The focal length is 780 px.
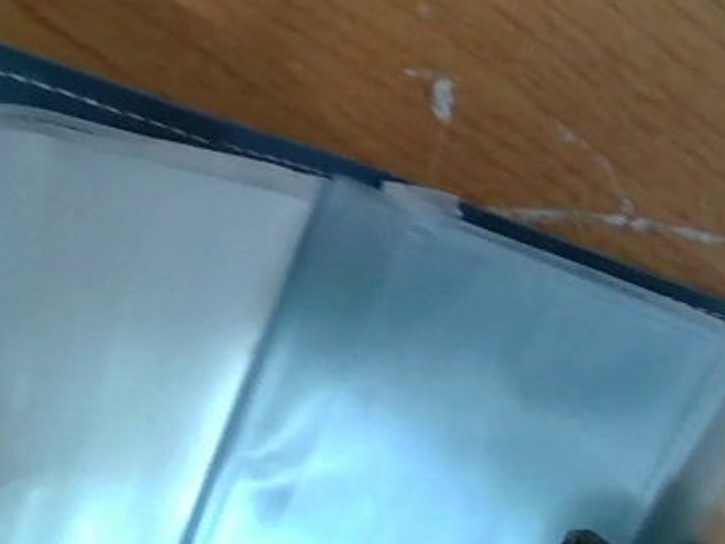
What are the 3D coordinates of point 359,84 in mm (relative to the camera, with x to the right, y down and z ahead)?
(-1, -28, 120)

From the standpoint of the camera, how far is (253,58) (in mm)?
116

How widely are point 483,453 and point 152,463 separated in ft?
0.17

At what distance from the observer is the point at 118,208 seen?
0.346 feet

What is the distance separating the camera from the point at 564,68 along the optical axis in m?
0.12

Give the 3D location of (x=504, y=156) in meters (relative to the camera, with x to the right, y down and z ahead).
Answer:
(0.022, -0.018, 0.126)

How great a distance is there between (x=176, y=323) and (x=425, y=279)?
3.8 cm

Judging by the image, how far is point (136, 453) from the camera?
118 mm

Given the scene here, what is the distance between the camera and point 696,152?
13.0 cm

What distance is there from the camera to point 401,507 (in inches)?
5.05

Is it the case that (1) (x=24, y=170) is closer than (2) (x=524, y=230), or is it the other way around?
(1) (x=24, y=170)

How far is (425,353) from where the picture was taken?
0.399 ft

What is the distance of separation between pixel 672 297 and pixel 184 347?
80 millimetres

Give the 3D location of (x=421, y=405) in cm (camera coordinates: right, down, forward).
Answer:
(0.9, 2.1, 12.4)

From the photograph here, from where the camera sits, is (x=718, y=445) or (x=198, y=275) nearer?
(x=198, y=275)

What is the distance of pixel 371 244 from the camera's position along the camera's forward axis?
117 mm

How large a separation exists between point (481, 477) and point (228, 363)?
4.5 cm

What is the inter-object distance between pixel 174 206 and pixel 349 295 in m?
0.03

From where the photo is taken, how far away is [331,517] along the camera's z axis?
0.419 feet

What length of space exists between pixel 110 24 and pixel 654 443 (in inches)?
4.19
